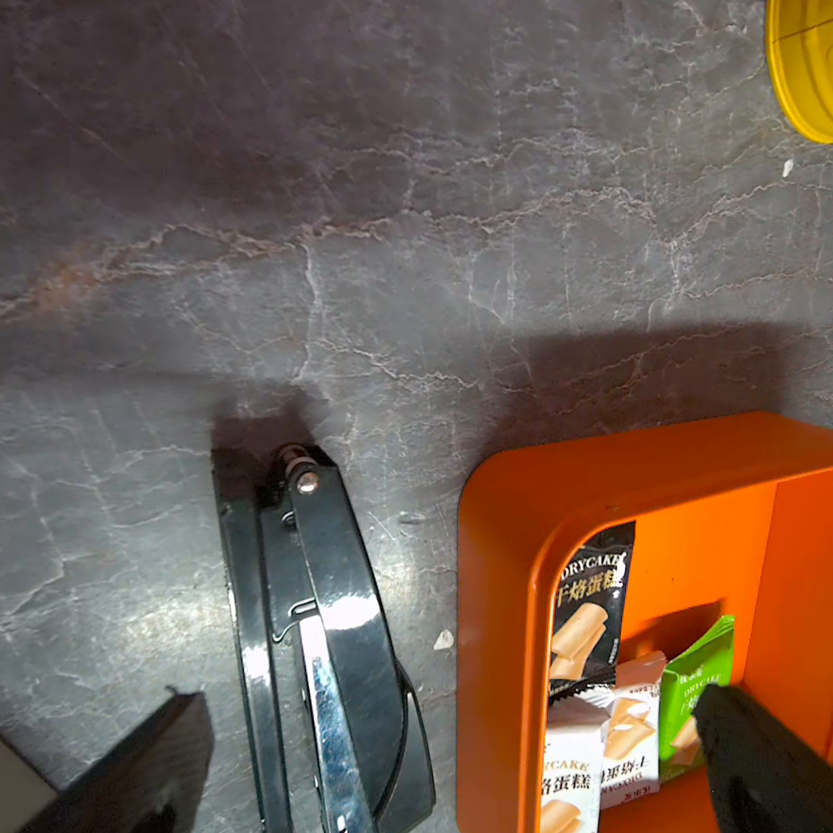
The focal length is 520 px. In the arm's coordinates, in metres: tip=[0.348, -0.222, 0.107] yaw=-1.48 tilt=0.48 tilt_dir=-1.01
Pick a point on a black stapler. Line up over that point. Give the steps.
Black stapler: pixel (301, 578)
Where the gripper would land: (360, 546)
Error right in the image: about -0.019 m
Error up in the image: about -0.006 m
Image right, in the arm's axes = (cos(yaw), sin(yaw)) = (cos(-1.48), sin(-1.48)) = (0.091, -0.996)
Image up, in the arm's axes = (-sin(yaw), cos(yaw)) = (0.996, 0.091)
Move = error right * image right + error up * image up = -0.019 * (0.091, -0.996) + (-0.006) * (0.996, 0.091) = (-0.008, 0.018) m
Target = tip + move = (0.348, -0.222) + (-0.008, 0.018) = (0.340, -0.204) m
Length of the move = sqrt((-0.008)^2 + 0.018^2) = 0.01970 m
Lined up before the move (within 0.02 m)? 0.01970 < 0.02, so yes
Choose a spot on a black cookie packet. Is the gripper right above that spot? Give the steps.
Black cookie packet: pixel (596, 575)
Where the gripper would land: (360, 546)
Error right in the image: about 0.084 m
Error up in the image: about -0.026 m
Image right, in the arm's axes = (cos(yaw), sin(yaw)) = (cos(-1.48), sin(-1.48)) = (0.091, -0.996)
Image up, in the arm's axes = (-sin(yaw), cos(yaw)) = (0.996, 0.091)
Move = error right * image right + error up * image up = 0.084 * (0.091, -0.996) + (-0.026) * (0.996, 0.091) = (-0.018, -0.086) m
Target = tip + move = (0.348, -0.222) + (-0.018, -0.086) = (0.330, -0.308) m
Length of the move = sqrt((-0.018)^2 + (-0.086)^2) = 0.088 m
Lined up (within 0.02 m)? 0.088 >= 0.02, so no
